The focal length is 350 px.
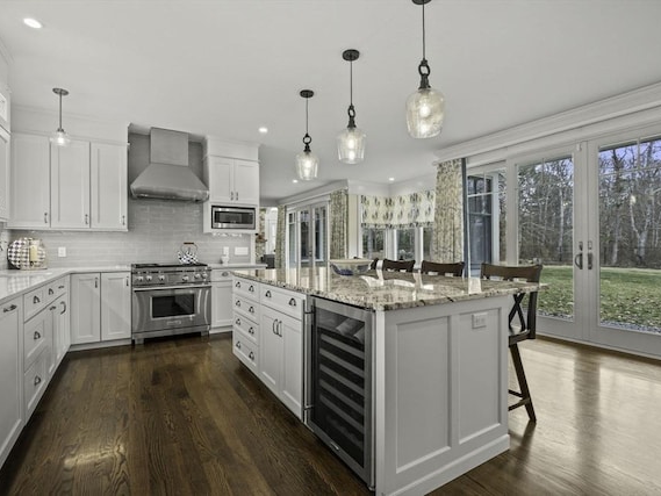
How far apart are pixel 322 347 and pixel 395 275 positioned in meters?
1.00

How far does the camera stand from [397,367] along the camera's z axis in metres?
1.51

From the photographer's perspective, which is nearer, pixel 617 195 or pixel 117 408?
pixel 117 408

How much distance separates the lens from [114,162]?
409 centimetres

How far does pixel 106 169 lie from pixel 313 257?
18.6ft

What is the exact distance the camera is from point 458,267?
2.78 m

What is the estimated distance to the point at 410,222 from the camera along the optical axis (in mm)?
7507

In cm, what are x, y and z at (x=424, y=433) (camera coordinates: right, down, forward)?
(42, 84, 160)

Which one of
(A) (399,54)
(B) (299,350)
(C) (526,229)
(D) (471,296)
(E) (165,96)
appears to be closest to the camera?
(D) (471,296)

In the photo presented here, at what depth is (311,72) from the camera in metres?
3.00

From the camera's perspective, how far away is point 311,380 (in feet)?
6.66

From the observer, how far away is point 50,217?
376 cm

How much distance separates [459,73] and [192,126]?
9.96 feet

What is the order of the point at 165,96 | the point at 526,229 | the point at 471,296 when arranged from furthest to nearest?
the point at 526,229, the point at 165,96, the point at 471,296

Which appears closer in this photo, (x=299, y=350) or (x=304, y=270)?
(x=299, y=350)

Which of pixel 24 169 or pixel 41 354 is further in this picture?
pixel 24 169

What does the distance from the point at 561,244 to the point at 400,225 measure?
371 centimetres

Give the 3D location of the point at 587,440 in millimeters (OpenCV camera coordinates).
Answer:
(1459, 1098, 2040)

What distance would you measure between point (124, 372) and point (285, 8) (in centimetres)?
318

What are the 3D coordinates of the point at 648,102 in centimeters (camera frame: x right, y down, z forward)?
(302, -138, 342)

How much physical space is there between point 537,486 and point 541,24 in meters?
2.76

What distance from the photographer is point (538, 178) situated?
4.48 m

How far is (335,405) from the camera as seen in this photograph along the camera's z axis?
184cm
